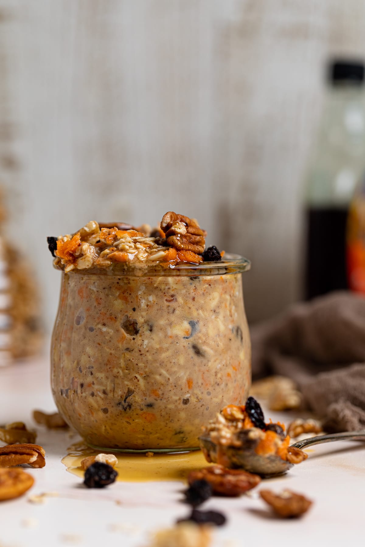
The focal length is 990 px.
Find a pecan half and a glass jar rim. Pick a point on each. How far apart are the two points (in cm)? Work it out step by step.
Pecan half: pixel (225, 479), depth ≈ 34.1 cm
Glass jar rim: pixel (173, 269), depth ≈ 37.6 cm
Gap in the image plane ≈ 7.5 cm
Depth gap = 37.6 - 34.1 = 3.5 cm
Total distance = √(gap in the image plane² + depth gap²) = √(7.5² + 3.5²) = 8.3 cm
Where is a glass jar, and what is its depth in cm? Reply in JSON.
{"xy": [150, 353], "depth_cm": 37.6}
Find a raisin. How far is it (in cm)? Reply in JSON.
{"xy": [205, 517], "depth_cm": 31.8}
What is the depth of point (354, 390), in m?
0.449
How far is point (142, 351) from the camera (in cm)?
37.6
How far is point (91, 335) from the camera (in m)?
0.382
